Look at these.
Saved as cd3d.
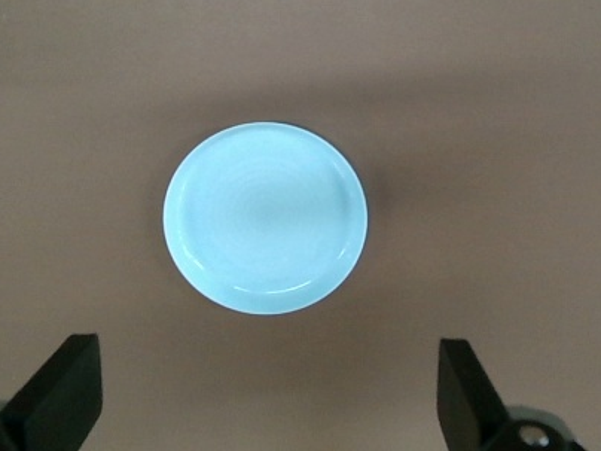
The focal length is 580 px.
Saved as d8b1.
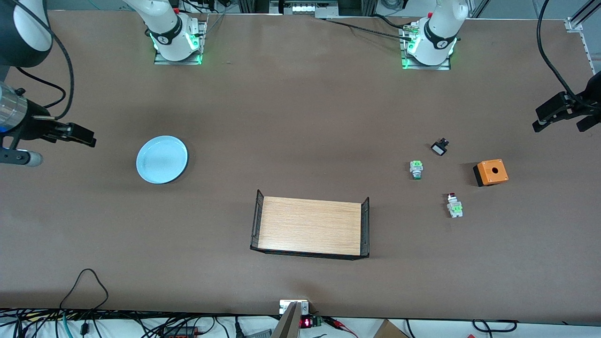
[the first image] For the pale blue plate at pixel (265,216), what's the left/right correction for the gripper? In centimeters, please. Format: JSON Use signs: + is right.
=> {"right_cm": -3.0}
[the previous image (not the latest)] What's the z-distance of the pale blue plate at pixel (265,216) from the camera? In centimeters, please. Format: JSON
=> {"answer_cm": 54.1}
